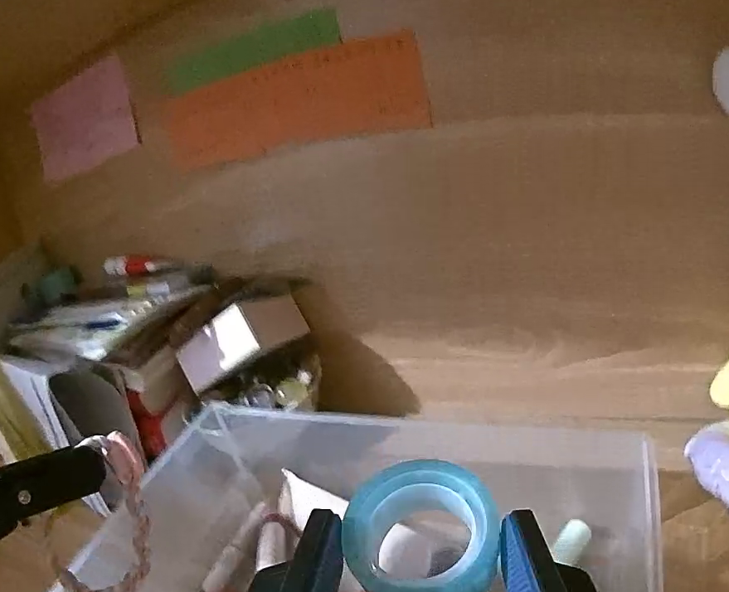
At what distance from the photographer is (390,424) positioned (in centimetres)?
25.9

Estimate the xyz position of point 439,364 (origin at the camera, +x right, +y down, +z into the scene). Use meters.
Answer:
(0.054, 0.049, 0.367)

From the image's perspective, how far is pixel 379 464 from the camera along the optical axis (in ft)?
0.896

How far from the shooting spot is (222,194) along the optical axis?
1.246 ft

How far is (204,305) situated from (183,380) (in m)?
0.072

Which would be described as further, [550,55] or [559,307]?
[559,307]

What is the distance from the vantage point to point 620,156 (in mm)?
265

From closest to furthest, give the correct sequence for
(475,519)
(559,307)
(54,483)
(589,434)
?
(475,519), (54,483), (589,434), (559,307)

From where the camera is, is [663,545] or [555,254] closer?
[663,545]

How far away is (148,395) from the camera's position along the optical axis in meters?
0.346

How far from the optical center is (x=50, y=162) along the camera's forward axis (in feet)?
1.423

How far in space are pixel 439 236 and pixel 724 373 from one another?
20.9cm

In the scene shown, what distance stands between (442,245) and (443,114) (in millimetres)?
85

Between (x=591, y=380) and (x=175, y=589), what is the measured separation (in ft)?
0.990

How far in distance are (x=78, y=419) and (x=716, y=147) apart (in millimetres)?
440

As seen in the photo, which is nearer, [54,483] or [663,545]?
[54,483]

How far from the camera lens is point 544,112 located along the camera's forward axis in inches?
10.79

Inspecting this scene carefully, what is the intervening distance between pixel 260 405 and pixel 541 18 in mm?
302

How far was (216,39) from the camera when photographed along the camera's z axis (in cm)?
32.9

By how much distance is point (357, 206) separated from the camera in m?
0.344

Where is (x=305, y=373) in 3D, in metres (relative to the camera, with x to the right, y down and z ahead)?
(-0.041, 0.052, 0.348)

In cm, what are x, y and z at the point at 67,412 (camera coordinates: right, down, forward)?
(-20.6, 6.9, 30.4)

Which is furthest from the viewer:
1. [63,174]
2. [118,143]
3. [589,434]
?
[63,174]
